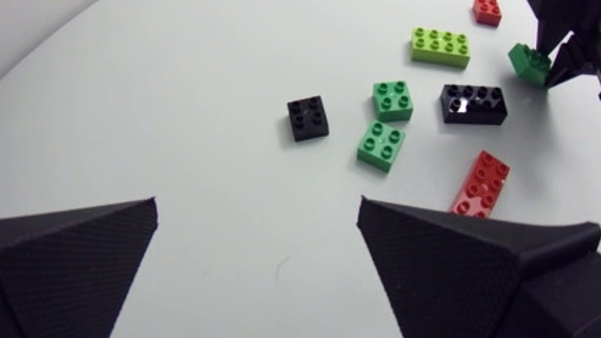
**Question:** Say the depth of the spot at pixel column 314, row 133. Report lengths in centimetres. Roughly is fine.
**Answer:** 29 cm

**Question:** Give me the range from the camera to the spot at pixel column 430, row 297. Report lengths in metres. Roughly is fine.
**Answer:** 0.08 m

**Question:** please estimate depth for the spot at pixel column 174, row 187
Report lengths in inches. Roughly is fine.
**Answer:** 11 in

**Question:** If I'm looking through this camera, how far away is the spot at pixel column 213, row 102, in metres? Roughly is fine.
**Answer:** 0.32 m

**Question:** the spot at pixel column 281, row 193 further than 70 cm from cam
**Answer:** no

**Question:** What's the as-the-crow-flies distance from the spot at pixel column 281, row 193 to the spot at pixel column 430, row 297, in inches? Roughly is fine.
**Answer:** 8 in

